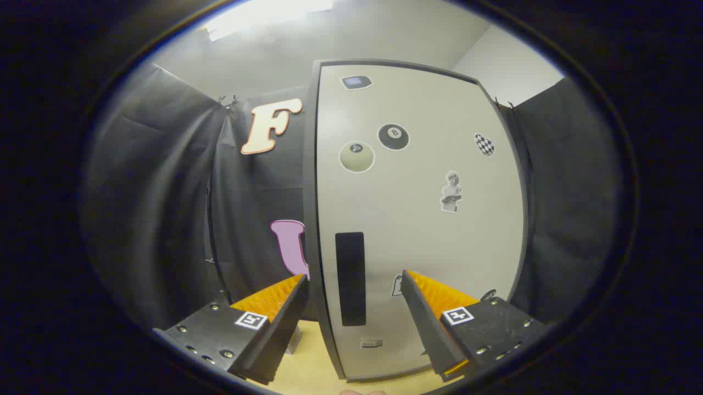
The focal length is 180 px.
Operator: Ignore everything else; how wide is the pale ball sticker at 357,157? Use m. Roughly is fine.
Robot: approx. 0.03 metres
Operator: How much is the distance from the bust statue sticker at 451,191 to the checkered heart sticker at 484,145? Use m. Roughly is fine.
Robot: approx. 0.10 metres
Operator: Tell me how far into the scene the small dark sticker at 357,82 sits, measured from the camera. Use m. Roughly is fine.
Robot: approx. 0.19 metres
